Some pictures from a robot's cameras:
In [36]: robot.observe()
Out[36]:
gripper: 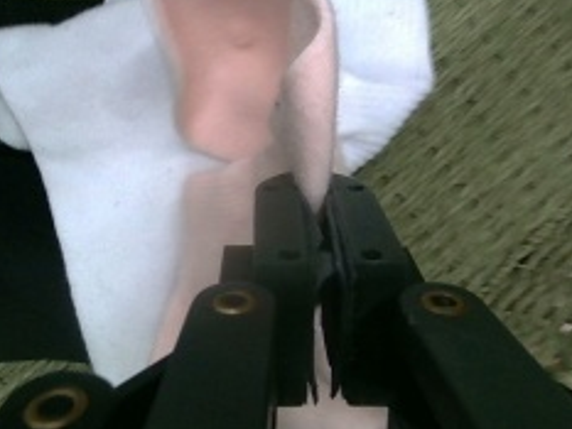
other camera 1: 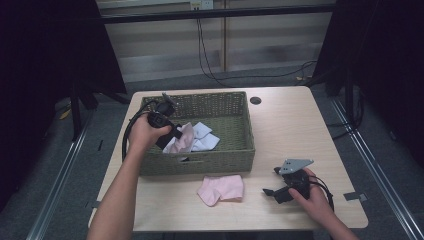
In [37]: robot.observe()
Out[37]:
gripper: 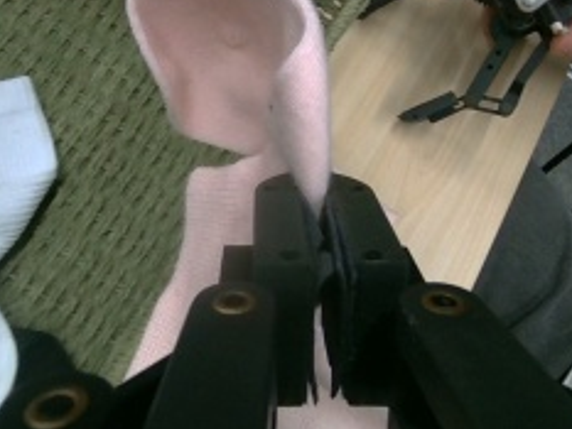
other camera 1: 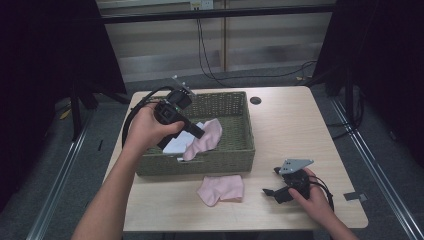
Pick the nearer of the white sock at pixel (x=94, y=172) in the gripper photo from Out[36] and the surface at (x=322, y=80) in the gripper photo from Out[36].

The surface at (x=322, y=80) in the gripper photo from Out[36]

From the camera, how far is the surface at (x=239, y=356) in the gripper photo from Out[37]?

6.2 cm

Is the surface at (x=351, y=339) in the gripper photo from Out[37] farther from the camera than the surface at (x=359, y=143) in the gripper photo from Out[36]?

No

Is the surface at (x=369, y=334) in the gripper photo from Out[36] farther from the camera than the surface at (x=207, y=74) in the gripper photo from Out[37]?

No

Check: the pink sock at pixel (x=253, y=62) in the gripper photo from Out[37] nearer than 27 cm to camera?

Yes

